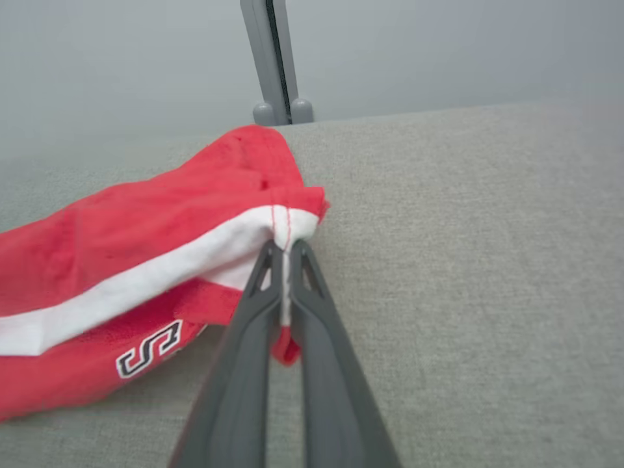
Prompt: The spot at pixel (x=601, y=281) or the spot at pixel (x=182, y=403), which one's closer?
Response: spot at pixel (x=182, y=403)

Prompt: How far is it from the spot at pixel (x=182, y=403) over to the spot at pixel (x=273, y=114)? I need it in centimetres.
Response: 52.8

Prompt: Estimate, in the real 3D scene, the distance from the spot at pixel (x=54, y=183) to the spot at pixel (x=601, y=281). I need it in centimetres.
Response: 41.8

